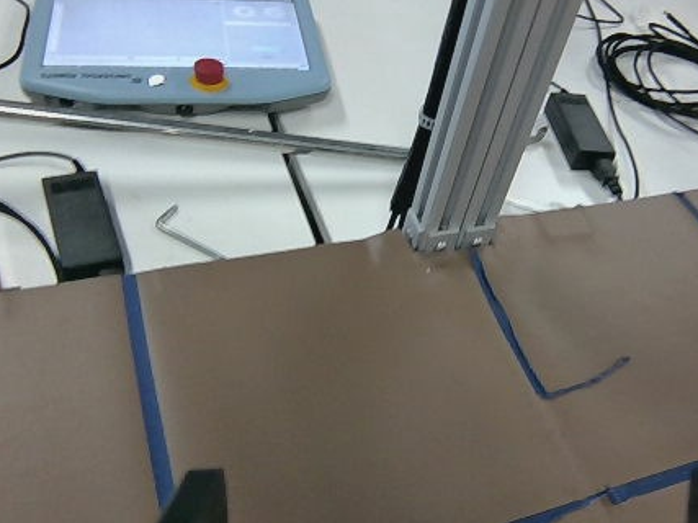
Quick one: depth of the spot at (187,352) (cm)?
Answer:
48.6cm, roughly.
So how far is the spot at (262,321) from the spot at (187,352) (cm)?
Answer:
~5.1cm
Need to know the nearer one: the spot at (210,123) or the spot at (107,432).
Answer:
The spot at (107,432) is the nearer one.
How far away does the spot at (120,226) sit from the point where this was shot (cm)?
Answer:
It's roughly 61.1cm from the lens.
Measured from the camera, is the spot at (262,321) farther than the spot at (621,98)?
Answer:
No.
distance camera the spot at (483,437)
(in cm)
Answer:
Estimated at 47.5cm.
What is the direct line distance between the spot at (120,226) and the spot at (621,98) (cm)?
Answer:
Around 57.2cm.
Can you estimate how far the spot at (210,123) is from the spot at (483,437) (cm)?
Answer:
Around 39.5cm, point to point.
